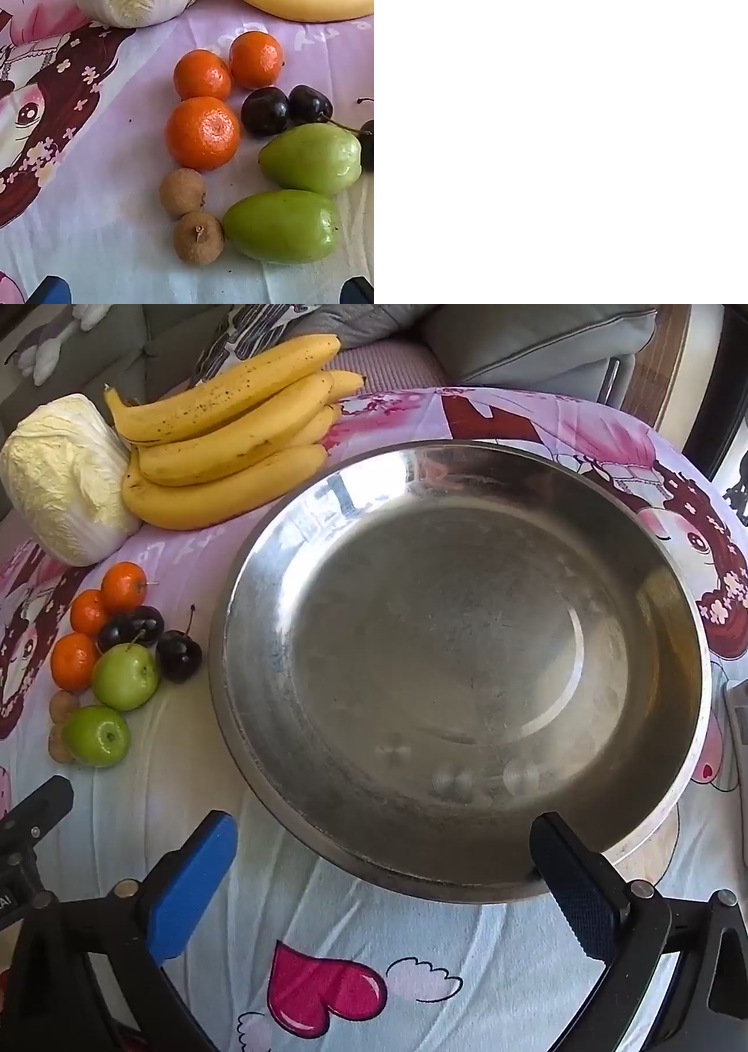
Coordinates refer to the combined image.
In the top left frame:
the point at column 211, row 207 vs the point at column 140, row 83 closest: point at column 211, row 207
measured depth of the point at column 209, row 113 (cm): 16.3
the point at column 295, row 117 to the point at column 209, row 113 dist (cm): 5.2
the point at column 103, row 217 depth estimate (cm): 17.8
